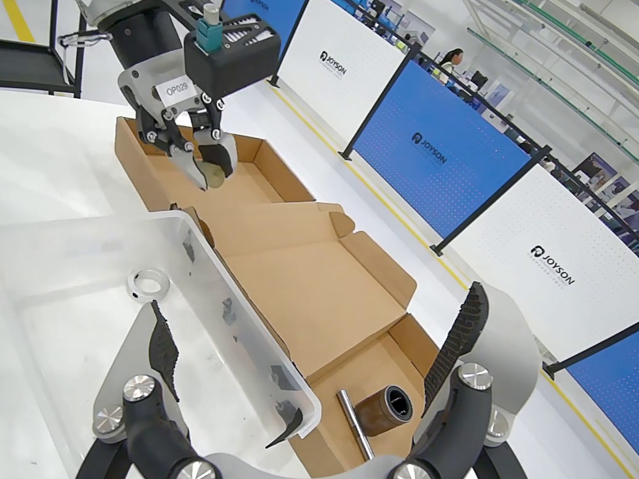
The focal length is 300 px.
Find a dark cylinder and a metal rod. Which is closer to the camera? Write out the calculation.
Dark cylinder: pixel (387, 409), depth ≈ 38.4 cm
Metal rod: pixel (343, 398), depth ≈ 43.2 cm
Comparison: 38.4 < 43.2
Closer: dark cylinder
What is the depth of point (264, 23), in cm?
22.3
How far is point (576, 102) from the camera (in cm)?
351.4
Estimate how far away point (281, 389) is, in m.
0.327
